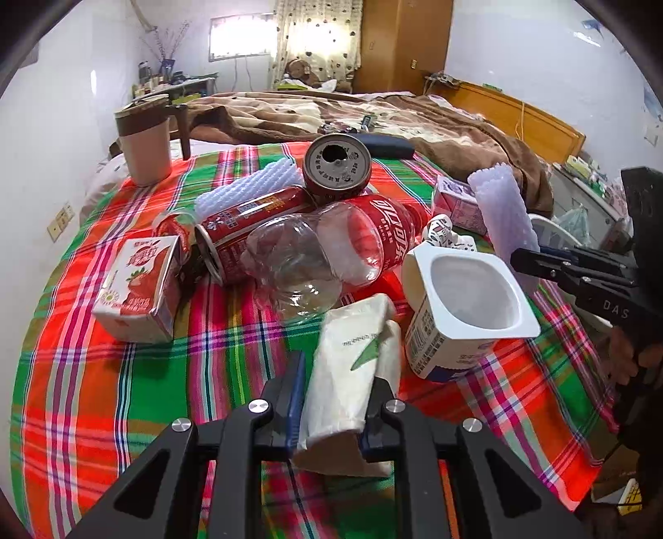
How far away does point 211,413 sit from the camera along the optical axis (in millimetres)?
109

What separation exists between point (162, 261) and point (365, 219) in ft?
0.433

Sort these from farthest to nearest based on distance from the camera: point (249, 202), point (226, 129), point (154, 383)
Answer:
point (226, 129), point (249, 202), point (154, 383)

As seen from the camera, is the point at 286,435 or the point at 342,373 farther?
the point at 342,373

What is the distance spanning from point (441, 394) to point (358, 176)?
0.149 m

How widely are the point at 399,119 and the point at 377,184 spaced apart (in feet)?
3.453

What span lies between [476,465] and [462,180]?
829mm

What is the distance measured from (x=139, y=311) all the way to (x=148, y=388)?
47mm

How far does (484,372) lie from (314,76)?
8.873 ft

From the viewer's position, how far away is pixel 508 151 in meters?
0.879

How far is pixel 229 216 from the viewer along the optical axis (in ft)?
0.501

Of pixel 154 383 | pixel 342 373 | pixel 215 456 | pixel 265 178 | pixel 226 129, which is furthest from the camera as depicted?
pixel 226 129

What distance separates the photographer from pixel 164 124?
0.866 feet

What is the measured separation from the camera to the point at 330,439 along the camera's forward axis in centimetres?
7.3

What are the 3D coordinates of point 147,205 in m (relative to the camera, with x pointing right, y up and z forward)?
(-0.230, 0.087, 0.256)

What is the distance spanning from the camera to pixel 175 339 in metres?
0.138

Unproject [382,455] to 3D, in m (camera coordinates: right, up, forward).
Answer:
(0.015, -0.055, 0.060)

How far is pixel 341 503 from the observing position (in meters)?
0.081

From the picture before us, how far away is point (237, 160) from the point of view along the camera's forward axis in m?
0.345

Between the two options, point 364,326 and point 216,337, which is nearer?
point 364,326

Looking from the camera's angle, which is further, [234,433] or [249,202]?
[249,202]

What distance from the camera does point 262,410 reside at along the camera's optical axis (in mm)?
70

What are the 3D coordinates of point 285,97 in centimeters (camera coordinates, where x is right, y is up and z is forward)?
(-27.0, 104.2, 126.7)
